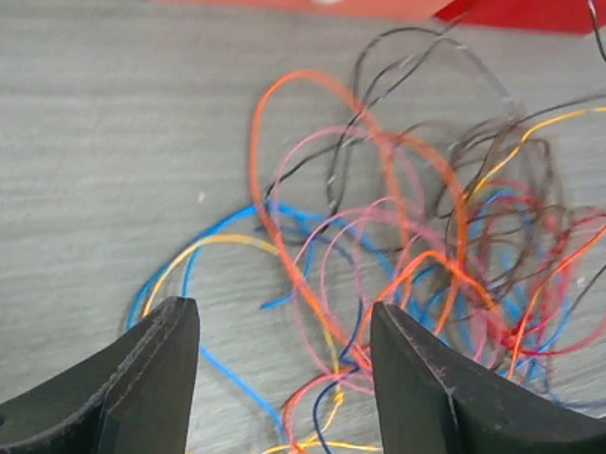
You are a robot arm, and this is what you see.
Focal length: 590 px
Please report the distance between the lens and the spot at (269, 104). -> I'd say 32.5 cm.
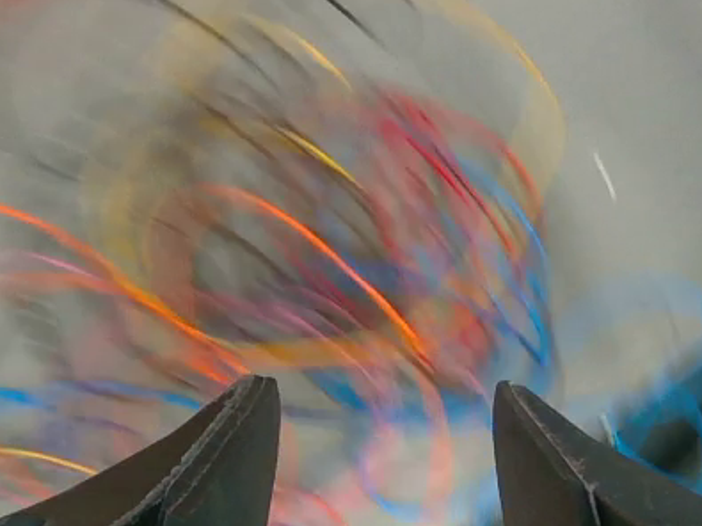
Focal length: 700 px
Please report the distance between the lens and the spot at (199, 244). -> I'd say 28.1 cm.
